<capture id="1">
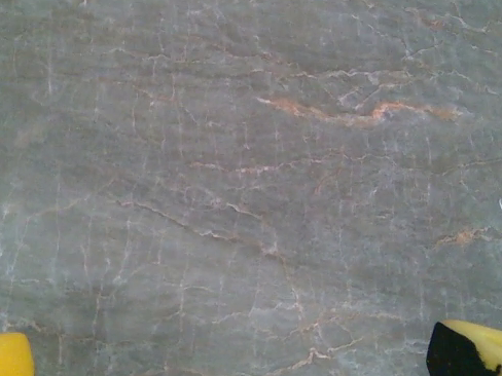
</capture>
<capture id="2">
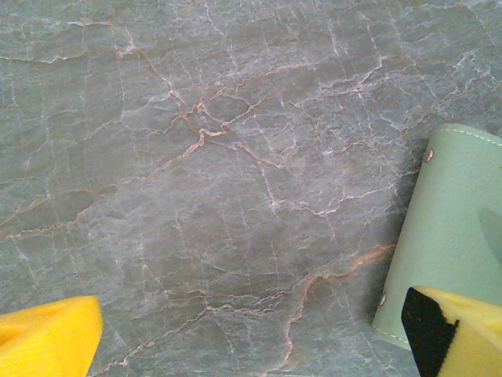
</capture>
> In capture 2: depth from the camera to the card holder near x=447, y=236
14.1 cm
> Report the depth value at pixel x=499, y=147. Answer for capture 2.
14.6 cm
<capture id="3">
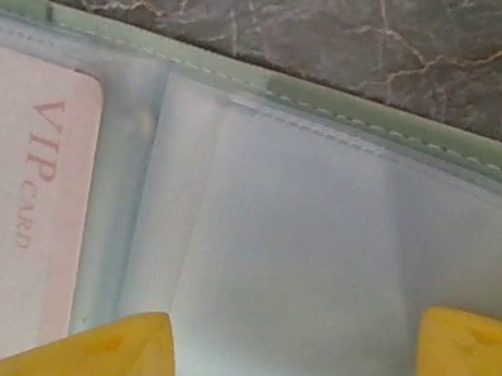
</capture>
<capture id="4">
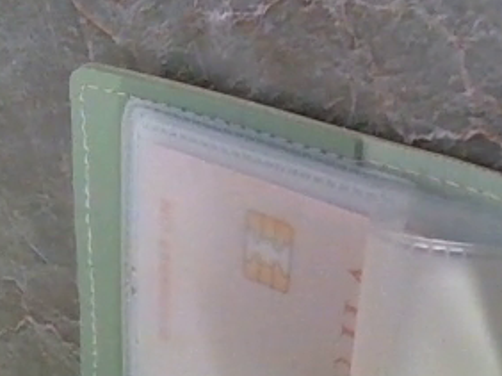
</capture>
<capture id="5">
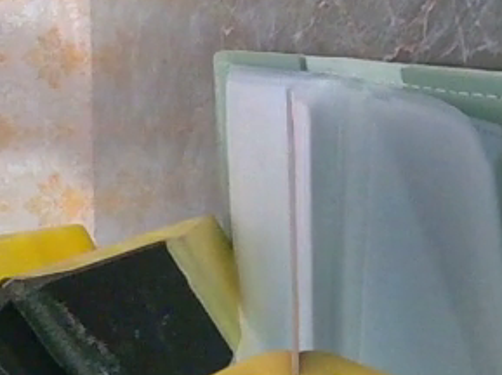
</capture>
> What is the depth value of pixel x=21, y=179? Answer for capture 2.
16.6 cm
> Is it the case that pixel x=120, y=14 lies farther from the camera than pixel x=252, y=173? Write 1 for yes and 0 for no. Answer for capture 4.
1
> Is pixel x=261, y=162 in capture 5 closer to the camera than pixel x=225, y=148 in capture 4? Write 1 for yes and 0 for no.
0
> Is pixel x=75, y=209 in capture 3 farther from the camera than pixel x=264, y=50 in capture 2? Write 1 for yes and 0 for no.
0
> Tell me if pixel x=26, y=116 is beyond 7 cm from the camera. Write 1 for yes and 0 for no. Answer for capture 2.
1
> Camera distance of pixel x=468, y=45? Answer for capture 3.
8.4 cm
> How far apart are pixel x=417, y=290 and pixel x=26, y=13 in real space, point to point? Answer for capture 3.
8.7 cm
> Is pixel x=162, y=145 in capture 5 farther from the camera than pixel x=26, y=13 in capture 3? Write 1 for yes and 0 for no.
1
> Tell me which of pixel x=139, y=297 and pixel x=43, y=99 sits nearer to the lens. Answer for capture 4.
Pixel x=139, y=297
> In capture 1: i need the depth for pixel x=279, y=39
29.9 cm
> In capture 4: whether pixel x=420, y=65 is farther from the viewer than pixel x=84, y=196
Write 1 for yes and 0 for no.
0
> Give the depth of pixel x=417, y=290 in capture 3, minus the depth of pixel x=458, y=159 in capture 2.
-4.5 cm
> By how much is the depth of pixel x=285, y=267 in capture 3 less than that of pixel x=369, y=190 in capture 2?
5.5 cm
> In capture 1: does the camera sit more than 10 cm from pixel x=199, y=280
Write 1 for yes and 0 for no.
1
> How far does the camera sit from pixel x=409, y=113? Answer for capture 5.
9.9 cm
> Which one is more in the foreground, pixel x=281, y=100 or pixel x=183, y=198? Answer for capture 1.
Pixel x=183, y=198
